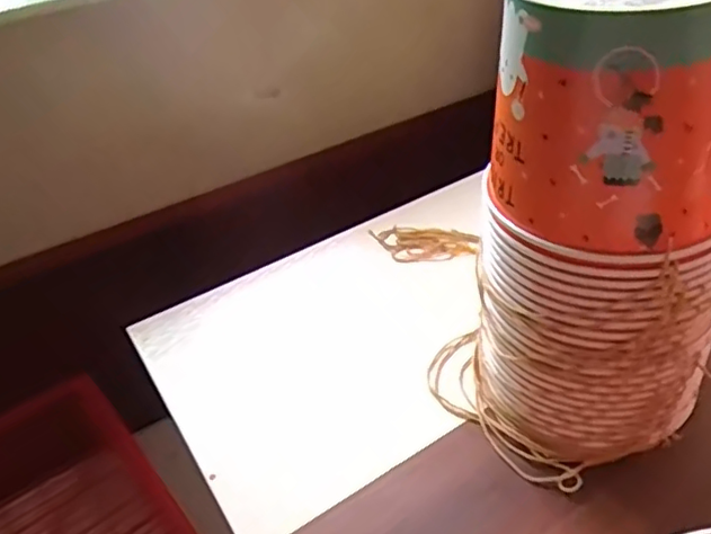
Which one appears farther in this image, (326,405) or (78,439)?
(78,439)

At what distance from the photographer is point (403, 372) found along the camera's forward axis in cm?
78.8

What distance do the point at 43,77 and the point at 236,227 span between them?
1.066 feet

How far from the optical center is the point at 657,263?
0.361 meters

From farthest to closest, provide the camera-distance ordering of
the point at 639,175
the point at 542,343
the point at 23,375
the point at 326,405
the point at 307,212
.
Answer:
the point at 307,212 > the point at 23,375 > the point at 326,405 > the point at 542,343 > the point at 639,175

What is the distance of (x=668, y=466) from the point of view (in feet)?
1.476

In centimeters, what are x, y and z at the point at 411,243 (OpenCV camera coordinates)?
(6.1, -2.5, 70.9)

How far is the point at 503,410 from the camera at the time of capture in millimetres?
492

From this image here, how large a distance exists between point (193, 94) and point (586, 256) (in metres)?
0.918

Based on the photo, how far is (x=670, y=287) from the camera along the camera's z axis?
1.215 feet

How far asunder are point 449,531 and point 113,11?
70.9 centimetres

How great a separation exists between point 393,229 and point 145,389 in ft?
1.729

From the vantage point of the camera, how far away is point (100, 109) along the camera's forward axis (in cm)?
109.4

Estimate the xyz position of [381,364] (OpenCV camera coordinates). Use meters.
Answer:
(0.031, 0.113, 0.778)

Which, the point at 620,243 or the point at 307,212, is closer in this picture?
the point at 620,243

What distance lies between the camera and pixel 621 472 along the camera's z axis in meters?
0.454

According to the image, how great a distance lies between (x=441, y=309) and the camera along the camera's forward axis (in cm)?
76.7

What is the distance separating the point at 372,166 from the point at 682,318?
0.707m

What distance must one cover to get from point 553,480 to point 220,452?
408 millimetres

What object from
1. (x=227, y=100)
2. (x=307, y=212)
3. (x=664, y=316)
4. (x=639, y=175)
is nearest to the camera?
(x=639, y=175)

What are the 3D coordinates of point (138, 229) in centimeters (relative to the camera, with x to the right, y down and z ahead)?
(-28.1, -5.0, 89.2)

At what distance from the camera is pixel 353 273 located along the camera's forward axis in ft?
2.419

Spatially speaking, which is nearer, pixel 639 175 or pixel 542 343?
pixel 639 175
